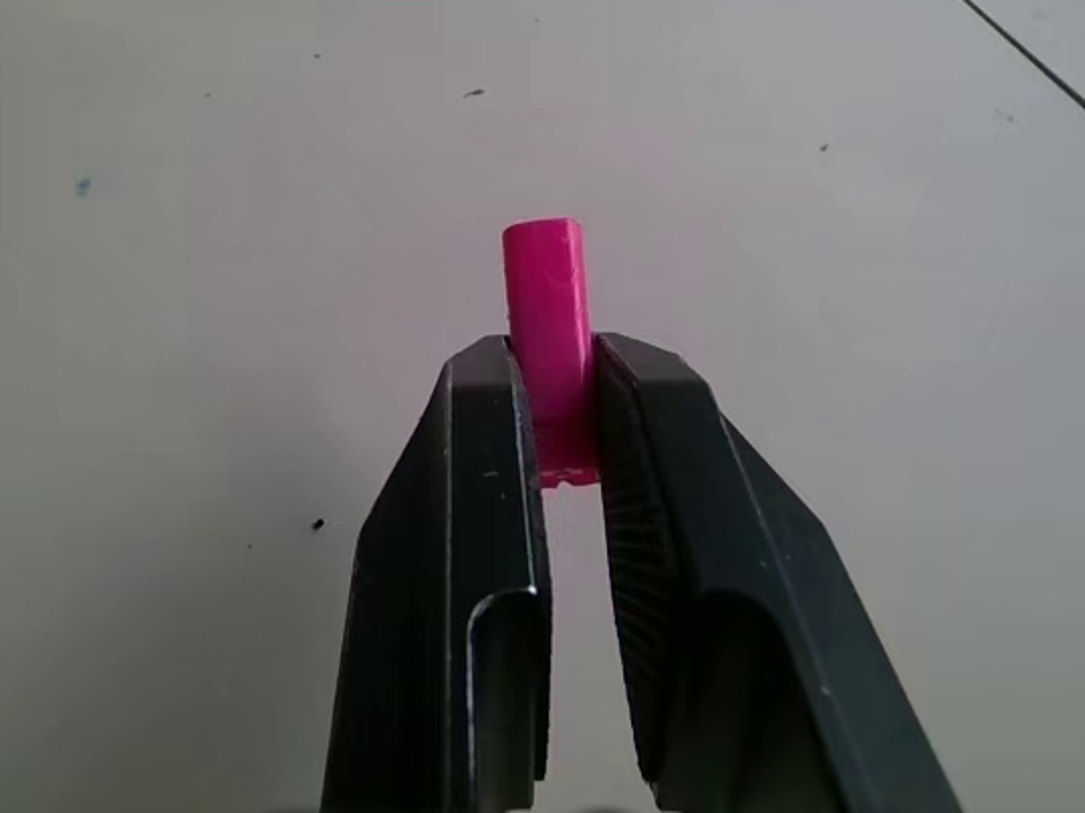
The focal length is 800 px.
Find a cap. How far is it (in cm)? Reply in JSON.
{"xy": [549, 329], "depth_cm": 9.3}
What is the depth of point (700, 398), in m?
0.07
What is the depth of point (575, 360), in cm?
9.2
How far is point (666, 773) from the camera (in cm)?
6.8
